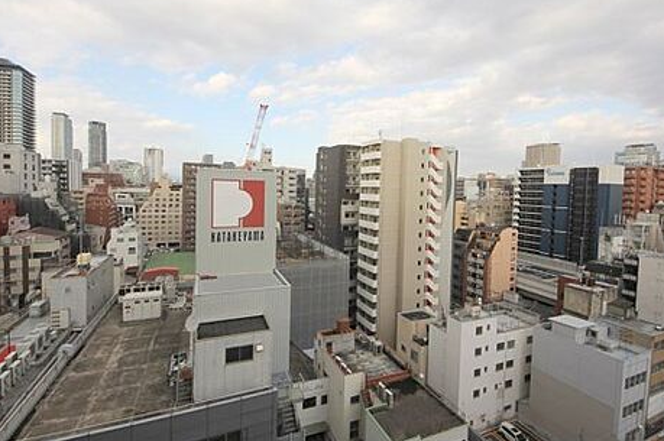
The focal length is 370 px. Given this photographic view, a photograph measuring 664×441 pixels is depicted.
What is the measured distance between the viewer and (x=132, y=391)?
578 inches

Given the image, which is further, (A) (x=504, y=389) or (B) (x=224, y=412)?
(A) (x=504, y=389)

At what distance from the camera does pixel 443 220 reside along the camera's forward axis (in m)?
42.1

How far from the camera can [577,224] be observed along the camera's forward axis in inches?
2785

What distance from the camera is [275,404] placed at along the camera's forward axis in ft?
47.4

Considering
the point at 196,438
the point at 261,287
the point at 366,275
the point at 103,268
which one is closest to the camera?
the point at 196,438

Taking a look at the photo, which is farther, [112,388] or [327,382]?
[327,382]

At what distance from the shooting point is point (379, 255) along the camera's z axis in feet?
133

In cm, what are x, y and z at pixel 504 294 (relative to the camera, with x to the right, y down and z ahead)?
(2248, 952, 4874)

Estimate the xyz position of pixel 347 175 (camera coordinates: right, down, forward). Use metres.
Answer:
(2.19, -6.20, 49.82)

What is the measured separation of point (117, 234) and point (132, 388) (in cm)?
5431

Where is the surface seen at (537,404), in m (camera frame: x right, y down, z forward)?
(15.58, 13.86, 28.83)

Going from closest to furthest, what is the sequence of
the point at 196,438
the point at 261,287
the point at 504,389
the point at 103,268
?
1. the point at 196,438
2. the point at 261,287
3. the point at 103,268
4. the point at 504,389

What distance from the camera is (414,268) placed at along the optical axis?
40.9 m

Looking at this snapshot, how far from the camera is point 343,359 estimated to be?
26.6 m

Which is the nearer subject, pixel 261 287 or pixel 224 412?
pixel 224 412

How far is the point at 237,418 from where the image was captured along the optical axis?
45.2 ft

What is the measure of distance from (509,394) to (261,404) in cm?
2455

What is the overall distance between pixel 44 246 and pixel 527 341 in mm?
58882

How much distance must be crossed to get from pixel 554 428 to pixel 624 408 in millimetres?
5230

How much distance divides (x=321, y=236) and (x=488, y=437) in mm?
30479

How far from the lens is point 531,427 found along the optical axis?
29362 millimetres

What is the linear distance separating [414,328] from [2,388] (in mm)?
27949
